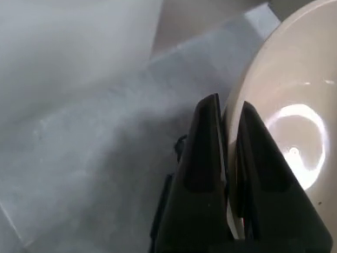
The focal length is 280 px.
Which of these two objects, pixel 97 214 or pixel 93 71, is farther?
pixel 97 214

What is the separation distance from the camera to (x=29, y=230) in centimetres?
66.3

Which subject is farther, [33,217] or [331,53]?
[33,217]

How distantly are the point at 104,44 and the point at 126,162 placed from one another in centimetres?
38.0

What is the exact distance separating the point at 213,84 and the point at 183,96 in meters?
0.091

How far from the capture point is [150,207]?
28.06 inches

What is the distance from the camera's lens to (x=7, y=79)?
1.073ft

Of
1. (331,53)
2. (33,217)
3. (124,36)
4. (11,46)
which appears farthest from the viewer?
(33,217)

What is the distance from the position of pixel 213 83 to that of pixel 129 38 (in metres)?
0.397

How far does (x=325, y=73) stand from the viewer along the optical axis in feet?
0.495

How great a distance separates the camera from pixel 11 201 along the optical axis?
0.661 m

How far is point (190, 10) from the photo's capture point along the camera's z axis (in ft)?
2.164

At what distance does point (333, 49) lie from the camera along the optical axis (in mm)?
139

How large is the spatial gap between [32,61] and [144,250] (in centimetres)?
53.9

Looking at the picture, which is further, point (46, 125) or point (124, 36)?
point (46, 125)

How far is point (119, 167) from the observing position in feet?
2.324

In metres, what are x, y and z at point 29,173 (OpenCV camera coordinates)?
(-0.303, 0.103, 0.673)

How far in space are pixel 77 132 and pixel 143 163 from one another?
17.0 cm

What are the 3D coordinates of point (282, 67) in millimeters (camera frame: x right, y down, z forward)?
(59, -31, 141)

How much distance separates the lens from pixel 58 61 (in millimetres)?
359

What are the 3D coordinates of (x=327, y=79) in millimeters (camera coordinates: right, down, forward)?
(91, -27, 153)

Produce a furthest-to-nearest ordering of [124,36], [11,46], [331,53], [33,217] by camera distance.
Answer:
[33,217] → [124,36] → [11,46] → [331,53]

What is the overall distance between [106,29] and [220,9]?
41.9cm
